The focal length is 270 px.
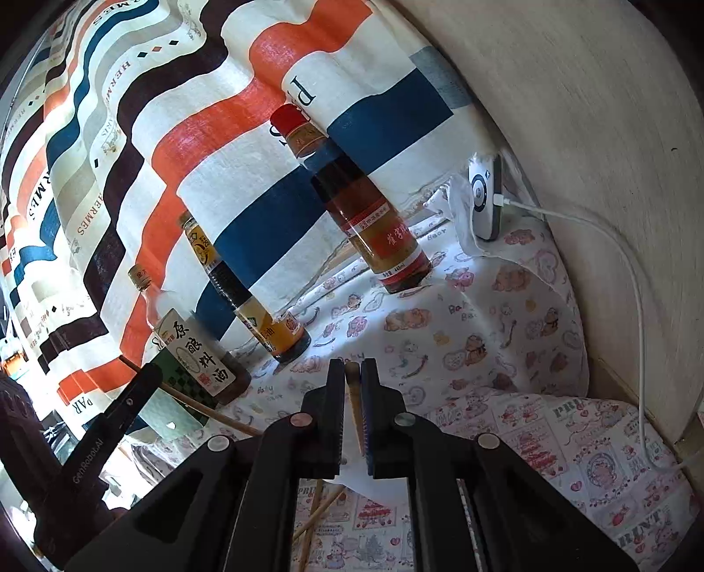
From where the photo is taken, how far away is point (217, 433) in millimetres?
373

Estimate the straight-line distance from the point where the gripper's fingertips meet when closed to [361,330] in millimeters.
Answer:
163

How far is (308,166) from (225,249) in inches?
5.07

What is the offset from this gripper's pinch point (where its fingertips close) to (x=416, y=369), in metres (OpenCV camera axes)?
(0.070, 0.045, 0.160)

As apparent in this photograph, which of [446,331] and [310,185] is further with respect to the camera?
[310,185]

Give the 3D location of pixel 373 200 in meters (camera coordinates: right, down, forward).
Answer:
(0.023, -0.101, 0.270)

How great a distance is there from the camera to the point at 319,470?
6.5 centimetres

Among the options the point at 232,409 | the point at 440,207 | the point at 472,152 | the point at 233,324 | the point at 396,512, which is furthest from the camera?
the point at 233,324

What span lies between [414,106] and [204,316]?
1.329ft

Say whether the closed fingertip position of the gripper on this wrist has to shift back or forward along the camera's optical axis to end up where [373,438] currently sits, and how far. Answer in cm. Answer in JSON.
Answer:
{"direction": "back", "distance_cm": 5.7}

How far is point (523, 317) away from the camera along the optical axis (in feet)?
0.837

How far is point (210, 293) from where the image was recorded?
36.2 centimetres

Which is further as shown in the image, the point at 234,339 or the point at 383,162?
the point at 234,339

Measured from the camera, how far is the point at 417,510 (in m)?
0.046

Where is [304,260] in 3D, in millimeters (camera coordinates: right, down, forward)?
(-52, -39, 288)

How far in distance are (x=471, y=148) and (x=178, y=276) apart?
1.397 ft

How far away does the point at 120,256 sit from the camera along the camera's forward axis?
14.35 inches

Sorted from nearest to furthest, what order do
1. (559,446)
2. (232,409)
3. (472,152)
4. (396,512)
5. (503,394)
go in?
1. (559,446)
2. (396,512)
3. (472,152)
4. (503,394)
5. (232,409)

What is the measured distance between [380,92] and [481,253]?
0.196 metres

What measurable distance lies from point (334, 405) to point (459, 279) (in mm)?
204

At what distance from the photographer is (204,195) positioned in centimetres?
23.9

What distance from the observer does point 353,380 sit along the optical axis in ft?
0.396

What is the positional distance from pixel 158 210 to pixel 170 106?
160mm

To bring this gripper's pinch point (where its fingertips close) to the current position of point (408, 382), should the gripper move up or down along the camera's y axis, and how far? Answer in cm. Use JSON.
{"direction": "down", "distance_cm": 6.2}

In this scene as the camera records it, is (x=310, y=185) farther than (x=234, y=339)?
No

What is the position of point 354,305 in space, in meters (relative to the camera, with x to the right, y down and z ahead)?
(0.003, 0.012, 0.373)

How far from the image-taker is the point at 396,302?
287 millimetres
